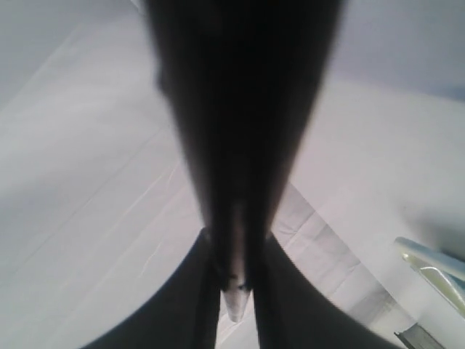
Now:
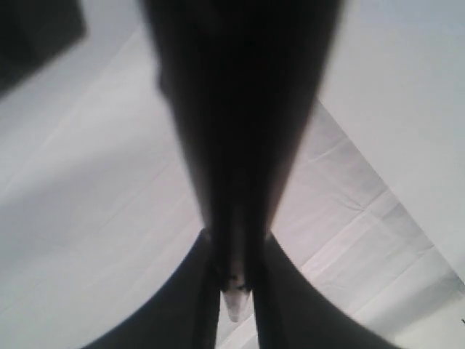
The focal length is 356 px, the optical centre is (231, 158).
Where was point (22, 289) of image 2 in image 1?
out of view
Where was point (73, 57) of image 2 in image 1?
out of view
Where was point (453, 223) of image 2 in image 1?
[372, 245]
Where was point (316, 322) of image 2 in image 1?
on the gripper
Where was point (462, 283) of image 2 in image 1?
[390, 295]
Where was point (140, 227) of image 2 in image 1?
[60, 273]
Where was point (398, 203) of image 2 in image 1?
[326, 224]
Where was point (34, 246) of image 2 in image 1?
out of view
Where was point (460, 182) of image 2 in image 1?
[371, 212]
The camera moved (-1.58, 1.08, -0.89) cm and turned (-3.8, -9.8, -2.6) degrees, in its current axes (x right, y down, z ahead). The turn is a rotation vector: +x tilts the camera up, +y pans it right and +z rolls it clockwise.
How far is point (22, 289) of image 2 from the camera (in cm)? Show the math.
Match in image 1: out of view, so can't triangulate
Estimated depth ≈ 58.7 cm
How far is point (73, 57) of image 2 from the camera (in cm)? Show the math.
Match in image 1: out of view, so can't triangulate
Estimated depth ≈ 43.5 cm
